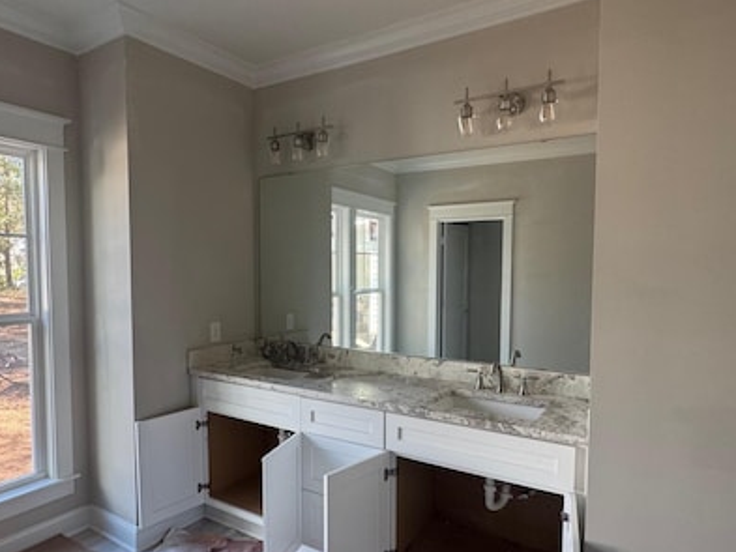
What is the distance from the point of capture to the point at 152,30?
2.48 m

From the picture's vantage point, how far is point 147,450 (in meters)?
2.47

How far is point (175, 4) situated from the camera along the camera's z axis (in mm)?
2338

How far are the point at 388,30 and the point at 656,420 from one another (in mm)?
2135

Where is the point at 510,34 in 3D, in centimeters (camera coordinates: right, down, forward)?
(63, -108, 234)

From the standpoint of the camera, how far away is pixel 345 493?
1875 mm

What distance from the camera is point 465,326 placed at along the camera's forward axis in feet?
8.37

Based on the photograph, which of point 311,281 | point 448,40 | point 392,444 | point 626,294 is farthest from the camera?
point 311,281

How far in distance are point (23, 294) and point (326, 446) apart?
1.72m

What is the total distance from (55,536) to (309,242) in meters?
2.09

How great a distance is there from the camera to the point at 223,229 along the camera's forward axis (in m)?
2.94

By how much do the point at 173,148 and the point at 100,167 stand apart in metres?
0.38

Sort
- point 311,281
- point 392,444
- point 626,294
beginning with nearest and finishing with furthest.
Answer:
point 626,294 < point 392,444 < point 311,281

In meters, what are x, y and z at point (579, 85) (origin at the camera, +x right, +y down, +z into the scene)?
(0.88, -0.80, 2.19)

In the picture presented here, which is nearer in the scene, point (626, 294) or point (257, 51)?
point (626, 294)

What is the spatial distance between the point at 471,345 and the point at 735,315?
134cm

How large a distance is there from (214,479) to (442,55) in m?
2.63

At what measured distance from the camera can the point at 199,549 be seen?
8.12ft

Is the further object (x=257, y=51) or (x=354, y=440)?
(x=257, y=51)

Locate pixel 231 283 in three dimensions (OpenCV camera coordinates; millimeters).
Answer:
(-829, 53, 2987)

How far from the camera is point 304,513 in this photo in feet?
7.53

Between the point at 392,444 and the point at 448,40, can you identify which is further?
the point at 448,40

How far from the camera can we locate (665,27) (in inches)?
53.6
